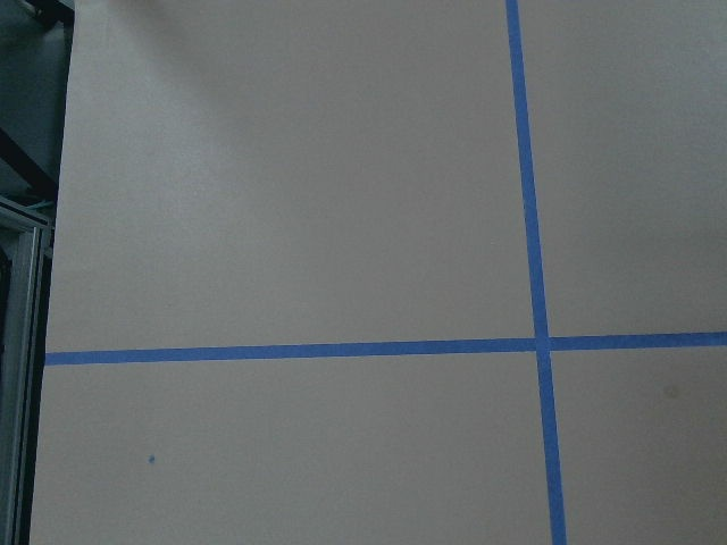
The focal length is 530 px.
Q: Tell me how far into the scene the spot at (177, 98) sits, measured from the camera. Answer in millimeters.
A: Maybe 468 mm.
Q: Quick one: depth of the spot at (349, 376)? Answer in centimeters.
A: Around 40.6 cm.
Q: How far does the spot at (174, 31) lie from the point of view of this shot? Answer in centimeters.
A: The camera is 48.2 cm from the spot at (174, 31).
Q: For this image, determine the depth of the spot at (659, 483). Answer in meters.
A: 0.369 m, roughly.
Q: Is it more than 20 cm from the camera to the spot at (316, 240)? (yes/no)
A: yes
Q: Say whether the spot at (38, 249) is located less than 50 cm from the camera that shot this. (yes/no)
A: no
